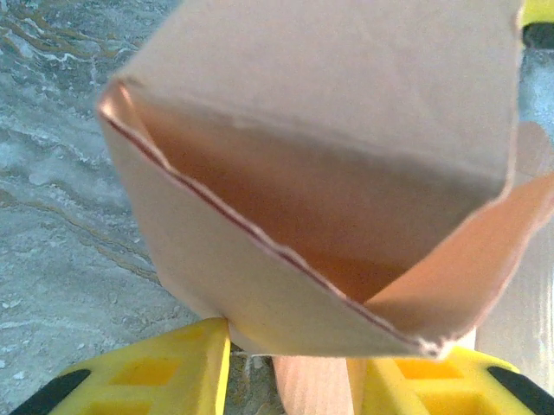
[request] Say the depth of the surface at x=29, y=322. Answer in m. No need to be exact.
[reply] The z-distance from the camera to the surface at x=29, y=322 is 0.11 m.
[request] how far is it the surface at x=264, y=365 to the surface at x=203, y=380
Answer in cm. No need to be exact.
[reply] From the surface at x=264, y=365 to the surface at x=203, y=380 it is 7 cm.
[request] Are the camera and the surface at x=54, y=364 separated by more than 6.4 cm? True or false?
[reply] True
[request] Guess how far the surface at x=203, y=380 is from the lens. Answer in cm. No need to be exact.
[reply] Along the camera's viewing axis, the surface at x=203, y=380 is 7 cm out.
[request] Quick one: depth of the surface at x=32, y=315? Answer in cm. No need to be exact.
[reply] The camera sees the surface at x=32, y=315 at a depth of 11 cm.
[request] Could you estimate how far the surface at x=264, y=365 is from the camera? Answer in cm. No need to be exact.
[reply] Measured from the camera, the surface at x=264, y=365 is 13 cm away.
